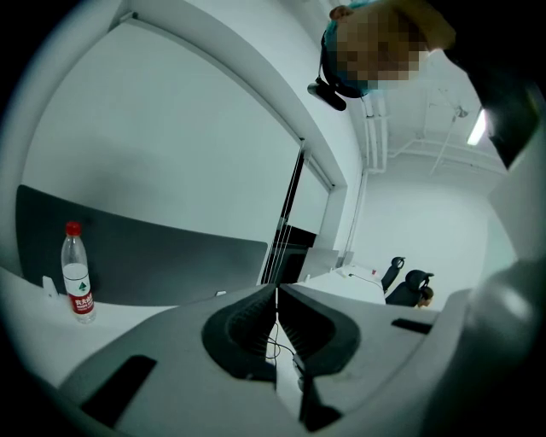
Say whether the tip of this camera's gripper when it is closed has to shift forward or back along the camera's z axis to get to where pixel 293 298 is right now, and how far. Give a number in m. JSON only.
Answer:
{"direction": "back", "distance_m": 0.029}

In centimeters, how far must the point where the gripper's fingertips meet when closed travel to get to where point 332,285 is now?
102.9

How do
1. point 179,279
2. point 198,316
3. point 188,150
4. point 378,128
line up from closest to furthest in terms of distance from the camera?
1. point 198,316
2. point 179,279
3. point 188,150
4. point 378,128

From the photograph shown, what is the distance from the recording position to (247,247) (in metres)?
0.434

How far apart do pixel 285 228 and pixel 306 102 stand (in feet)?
2.841

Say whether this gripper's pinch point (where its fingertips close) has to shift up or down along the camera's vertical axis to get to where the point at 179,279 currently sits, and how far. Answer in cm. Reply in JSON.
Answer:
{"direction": "down", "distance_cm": 11.6}

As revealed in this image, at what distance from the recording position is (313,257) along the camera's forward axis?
83.7 cm

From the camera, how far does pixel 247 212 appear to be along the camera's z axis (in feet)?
2.103

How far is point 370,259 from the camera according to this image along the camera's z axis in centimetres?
201.0

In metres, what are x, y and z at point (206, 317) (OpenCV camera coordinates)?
(-0.034, 0.052, 0.052)

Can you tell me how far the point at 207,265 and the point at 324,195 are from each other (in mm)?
1387

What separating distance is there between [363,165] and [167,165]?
9.789 ft

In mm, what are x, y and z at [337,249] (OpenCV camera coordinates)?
(817, 405, 1518)

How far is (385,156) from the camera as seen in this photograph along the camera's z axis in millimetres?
1703

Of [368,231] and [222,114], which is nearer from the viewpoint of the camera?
[222,114]

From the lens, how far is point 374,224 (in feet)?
6.818

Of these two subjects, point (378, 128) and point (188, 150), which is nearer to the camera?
point (188, 150)

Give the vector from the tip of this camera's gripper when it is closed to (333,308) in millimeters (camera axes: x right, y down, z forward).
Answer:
(26, -2, -50)

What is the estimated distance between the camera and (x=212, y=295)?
1.208ft

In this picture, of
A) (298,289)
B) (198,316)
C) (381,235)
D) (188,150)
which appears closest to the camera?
(198,316)

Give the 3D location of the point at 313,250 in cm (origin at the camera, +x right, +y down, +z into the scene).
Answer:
(26.4, 21.4, 80.9)

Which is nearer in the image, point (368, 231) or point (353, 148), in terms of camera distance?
point (353, 148)

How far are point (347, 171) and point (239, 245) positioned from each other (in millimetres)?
1465

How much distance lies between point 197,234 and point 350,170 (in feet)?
5.643

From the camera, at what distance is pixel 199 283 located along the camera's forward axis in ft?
1.083

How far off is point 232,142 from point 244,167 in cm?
12.8

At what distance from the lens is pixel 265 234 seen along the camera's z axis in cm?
76.6
